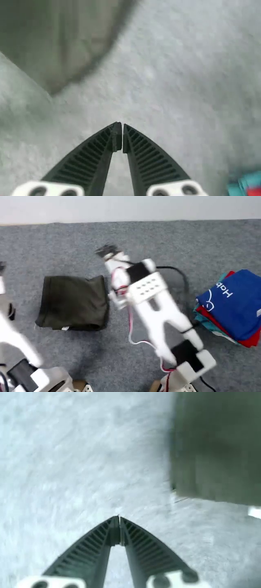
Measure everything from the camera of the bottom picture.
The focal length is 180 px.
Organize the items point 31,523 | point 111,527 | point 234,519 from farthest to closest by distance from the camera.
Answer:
point 31,523 > point 234,519 > point 111,527

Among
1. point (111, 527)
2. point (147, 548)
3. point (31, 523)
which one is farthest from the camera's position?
point (31, 523)

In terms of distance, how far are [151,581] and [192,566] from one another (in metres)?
0.173

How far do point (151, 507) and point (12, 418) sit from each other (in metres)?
0.191

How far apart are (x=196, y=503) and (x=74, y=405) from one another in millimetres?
172

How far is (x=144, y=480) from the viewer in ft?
0.686

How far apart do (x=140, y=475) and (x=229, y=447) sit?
0.315 ft

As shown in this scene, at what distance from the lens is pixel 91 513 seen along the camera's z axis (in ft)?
0.749

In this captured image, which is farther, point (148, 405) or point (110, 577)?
point (110, 577)

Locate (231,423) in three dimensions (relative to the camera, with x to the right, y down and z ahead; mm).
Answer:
(101, -66, 183)

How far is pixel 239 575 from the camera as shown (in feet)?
0.712

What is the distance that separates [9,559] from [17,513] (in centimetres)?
7.5

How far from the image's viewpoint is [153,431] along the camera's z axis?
0.195 meters

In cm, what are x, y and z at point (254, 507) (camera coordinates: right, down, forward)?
(13.5, 1.9, 20.0)

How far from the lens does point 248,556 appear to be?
21.2 cm

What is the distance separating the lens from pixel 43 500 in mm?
233

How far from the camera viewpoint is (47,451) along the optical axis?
217 mm

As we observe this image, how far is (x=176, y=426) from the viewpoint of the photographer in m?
0.191

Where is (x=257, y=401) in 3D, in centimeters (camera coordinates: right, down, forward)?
(12.1, -8.4, 17.3)

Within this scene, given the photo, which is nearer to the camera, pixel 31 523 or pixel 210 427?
pixel 210 427

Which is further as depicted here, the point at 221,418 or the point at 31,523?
the point at 31,523

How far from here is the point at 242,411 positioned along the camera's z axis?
0.179m

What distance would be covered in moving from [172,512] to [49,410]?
0.179 m
